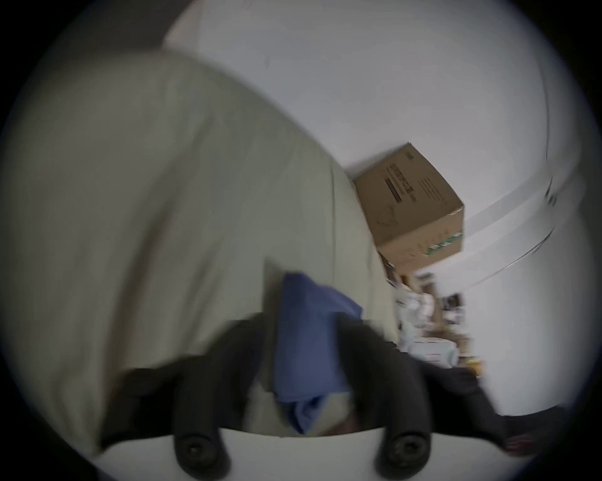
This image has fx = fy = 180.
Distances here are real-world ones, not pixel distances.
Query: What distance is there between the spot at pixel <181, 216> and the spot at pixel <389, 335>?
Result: 712 mm
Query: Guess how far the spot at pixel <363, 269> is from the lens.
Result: 559 mm
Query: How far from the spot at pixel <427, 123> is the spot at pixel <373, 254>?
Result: 959 mm
